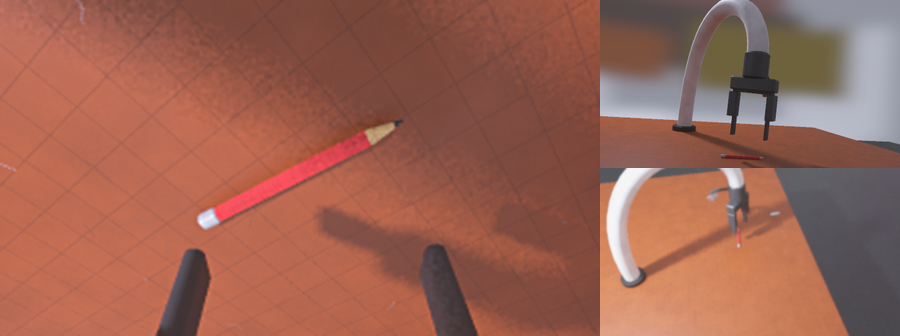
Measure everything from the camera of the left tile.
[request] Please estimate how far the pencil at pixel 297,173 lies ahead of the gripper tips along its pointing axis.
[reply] 4.8cm
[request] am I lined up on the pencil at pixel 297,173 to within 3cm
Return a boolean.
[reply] true
